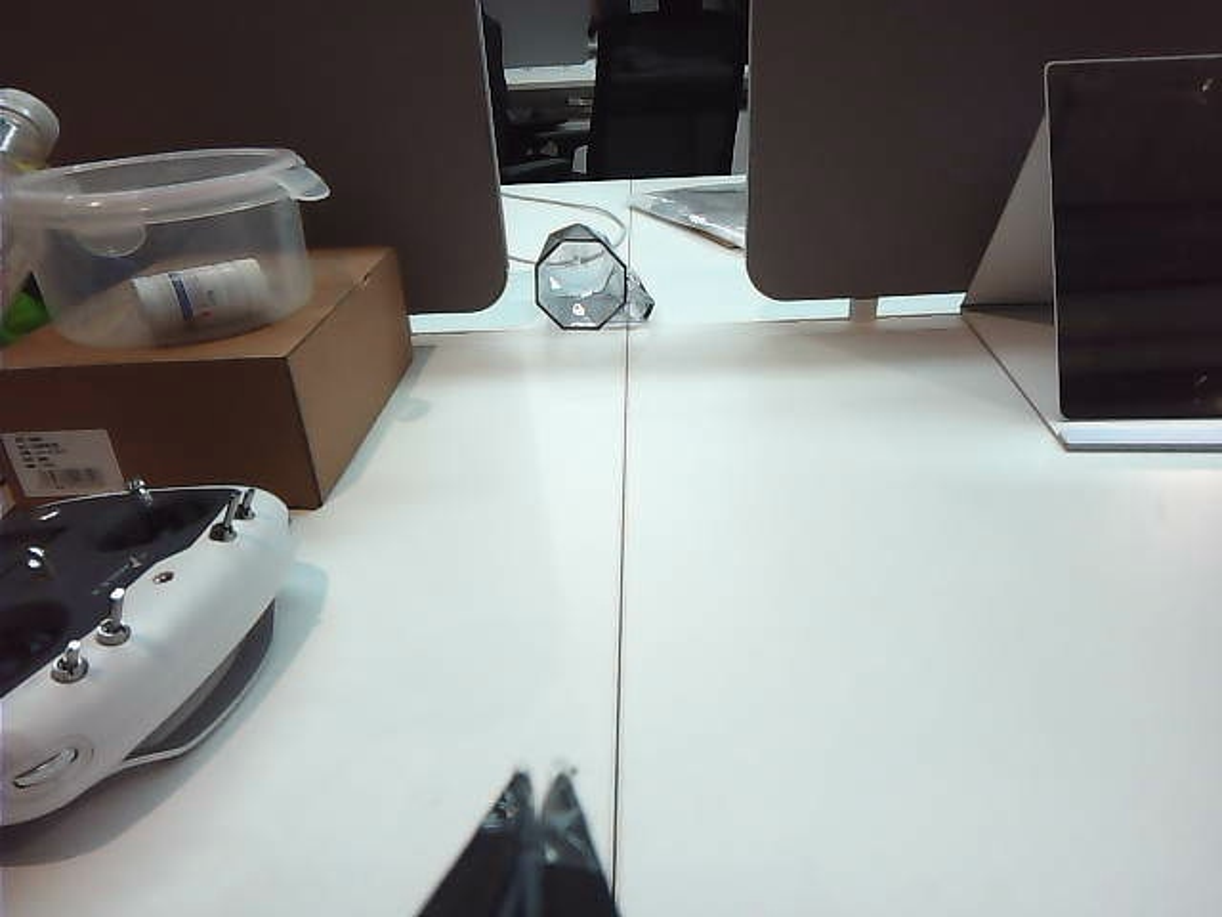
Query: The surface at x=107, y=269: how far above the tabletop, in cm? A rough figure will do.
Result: 13
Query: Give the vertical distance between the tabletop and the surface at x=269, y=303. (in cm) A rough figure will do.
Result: 10
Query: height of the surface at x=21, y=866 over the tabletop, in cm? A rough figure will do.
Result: 0
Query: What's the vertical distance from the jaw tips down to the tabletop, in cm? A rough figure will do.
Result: 17
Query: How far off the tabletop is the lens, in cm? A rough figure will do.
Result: 24
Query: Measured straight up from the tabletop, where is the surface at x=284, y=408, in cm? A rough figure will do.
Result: 6
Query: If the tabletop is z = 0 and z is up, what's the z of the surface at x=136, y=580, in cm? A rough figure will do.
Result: 6
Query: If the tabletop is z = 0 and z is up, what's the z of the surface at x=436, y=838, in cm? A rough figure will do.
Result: 0
